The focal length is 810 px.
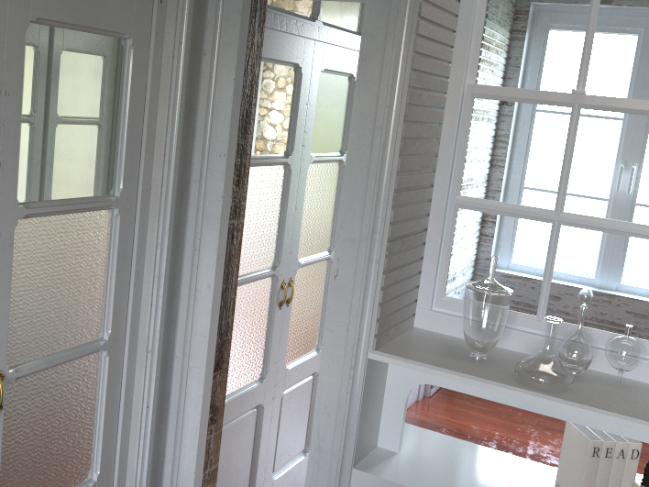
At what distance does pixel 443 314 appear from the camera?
8.17 ft

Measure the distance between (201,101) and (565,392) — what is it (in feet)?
4.20

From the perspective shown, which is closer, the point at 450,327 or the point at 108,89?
the point at 108,89

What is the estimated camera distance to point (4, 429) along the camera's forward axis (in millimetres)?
1988

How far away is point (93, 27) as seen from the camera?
199 centimetres

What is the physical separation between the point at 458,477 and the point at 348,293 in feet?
2.04

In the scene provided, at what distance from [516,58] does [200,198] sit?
1.00 meters

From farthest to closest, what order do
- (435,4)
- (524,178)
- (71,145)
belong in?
(524,178)
(435,4)
(71,145)

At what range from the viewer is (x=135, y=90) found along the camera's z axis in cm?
219

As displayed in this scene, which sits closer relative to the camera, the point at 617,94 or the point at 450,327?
the point at 617,94

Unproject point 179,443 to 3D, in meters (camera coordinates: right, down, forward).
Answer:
(-0.46, 0.63, 2.54)

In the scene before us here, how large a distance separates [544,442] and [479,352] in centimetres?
297

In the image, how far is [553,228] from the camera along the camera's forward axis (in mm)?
2335

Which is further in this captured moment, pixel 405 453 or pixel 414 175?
pixel 405 453

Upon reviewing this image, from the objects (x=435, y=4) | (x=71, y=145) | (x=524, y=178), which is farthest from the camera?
(x=524, y=178)

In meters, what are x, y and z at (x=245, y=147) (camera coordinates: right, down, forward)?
(-0.25, -0.30, 2.55)

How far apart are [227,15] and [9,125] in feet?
2.55

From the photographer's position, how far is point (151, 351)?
239cm

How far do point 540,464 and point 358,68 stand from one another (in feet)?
4.30

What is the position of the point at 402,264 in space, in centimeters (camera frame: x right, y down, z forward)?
(22, 6, 235)

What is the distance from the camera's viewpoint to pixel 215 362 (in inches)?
104

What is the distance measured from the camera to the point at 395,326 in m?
2.38

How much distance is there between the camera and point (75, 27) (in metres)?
1.95
